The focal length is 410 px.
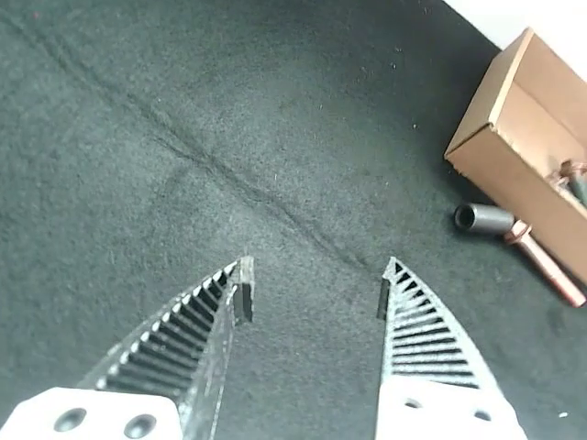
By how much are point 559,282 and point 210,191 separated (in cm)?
22.2

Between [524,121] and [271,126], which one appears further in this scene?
[524,121]

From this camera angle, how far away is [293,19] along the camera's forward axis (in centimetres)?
28.3

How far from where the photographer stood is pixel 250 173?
0.21 m

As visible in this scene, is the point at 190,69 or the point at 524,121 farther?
the point at 524,121

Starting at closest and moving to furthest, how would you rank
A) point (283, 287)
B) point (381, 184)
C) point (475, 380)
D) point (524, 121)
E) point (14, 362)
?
1. point (475, 380)
2. point (14, 362)
3. point (283, 287)
4. point (381, 184)
5. point (524, 121)

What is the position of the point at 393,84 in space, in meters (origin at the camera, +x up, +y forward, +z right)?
(0.095, 0.294, 0.070)

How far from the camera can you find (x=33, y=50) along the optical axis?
197mm

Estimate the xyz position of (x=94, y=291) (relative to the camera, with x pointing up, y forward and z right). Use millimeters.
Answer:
(-28, 161, -78)

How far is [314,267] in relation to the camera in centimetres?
20.4

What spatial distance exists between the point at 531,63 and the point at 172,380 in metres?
0.38

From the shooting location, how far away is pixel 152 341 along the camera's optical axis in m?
0.09

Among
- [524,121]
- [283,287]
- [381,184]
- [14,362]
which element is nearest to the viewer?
[14,362]

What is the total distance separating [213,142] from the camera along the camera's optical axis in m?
0.21

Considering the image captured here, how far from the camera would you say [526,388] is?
0.733ft

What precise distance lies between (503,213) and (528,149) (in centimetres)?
8.6

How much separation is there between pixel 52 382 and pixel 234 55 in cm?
19.1

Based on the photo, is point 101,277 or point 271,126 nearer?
point 101,277

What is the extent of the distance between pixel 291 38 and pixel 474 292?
196 millimetres

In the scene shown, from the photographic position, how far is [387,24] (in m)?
0.33

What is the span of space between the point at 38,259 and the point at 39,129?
0.199 ft

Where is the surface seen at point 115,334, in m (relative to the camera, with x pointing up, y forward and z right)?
(-0.044, 0.157, -0.068)

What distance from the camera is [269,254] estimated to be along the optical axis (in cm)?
19.8
